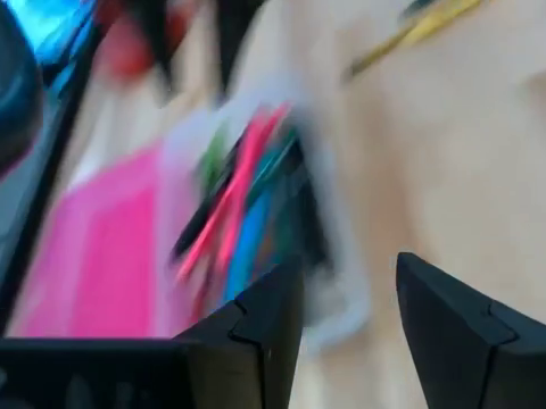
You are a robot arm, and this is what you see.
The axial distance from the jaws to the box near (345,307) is 9.2 centimeters.
